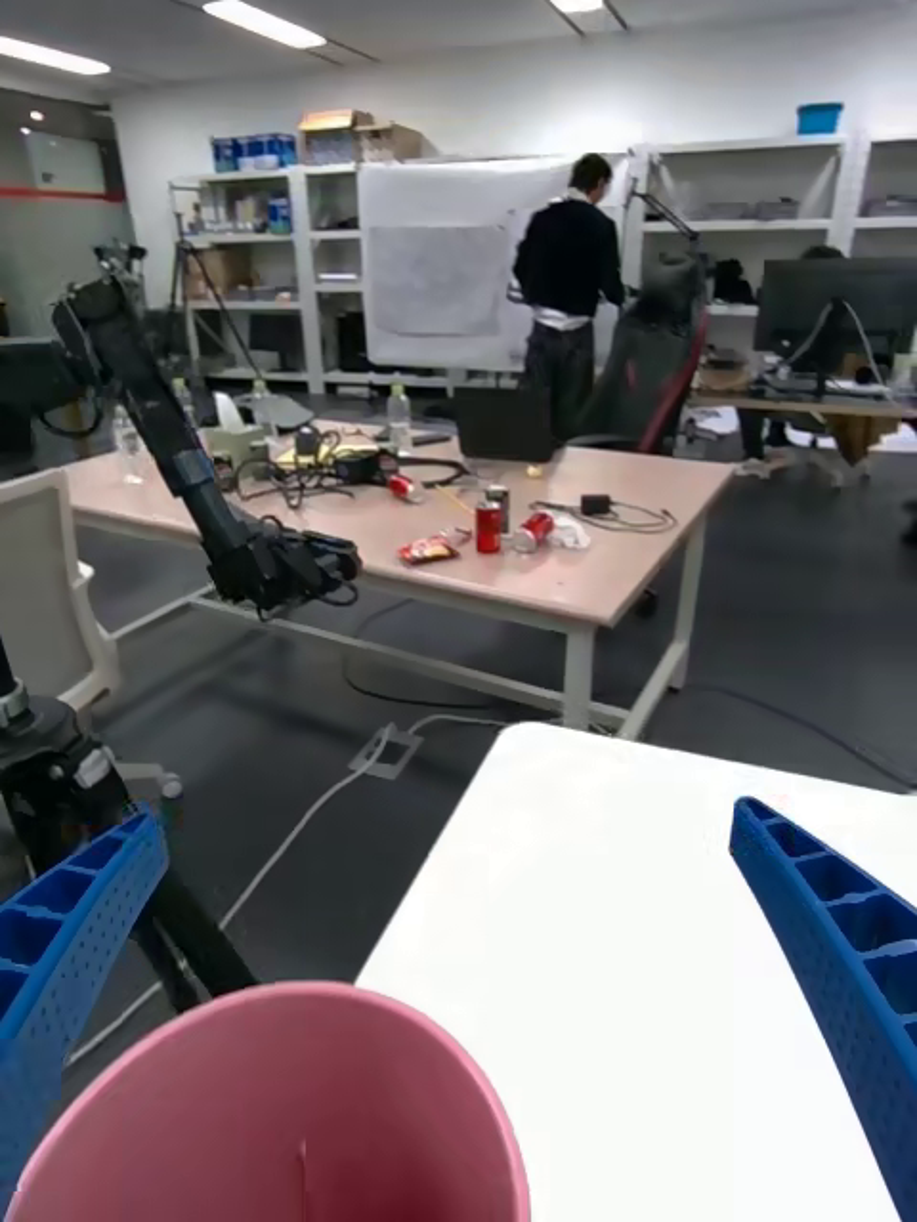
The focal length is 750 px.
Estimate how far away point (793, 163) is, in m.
5.342
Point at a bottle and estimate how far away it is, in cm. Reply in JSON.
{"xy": [400, 409], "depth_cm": 230.1}
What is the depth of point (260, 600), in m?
0.641
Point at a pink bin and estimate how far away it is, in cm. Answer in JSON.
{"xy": [272, 1100], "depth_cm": 31.6}
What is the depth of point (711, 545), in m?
3.568
